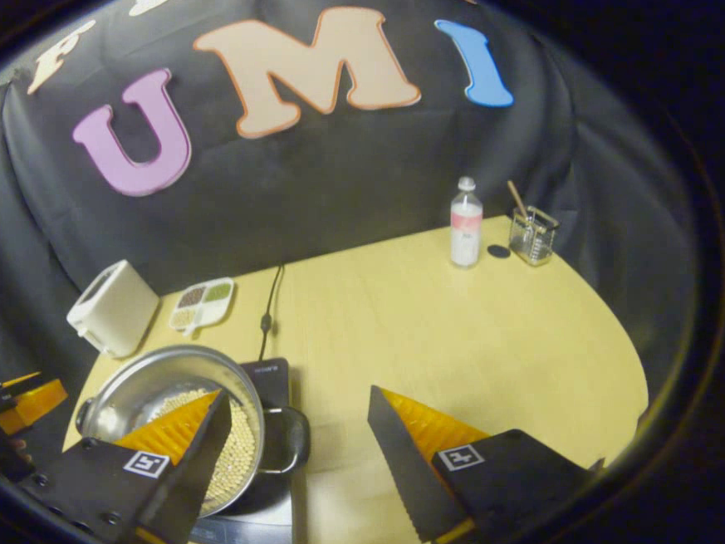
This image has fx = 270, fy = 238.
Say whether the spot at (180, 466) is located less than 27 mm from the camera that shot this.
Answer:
No
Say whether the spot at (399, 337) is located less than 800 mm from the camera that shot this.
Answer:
Yes
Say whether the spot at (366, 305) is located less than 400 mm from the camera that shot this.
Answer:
No
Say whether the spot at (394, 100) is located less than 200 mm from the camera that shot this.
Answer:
No
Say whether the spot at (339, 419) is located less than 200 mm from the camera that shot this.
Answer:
No
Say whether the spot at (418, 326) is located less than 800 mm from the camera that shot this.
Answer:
Yes
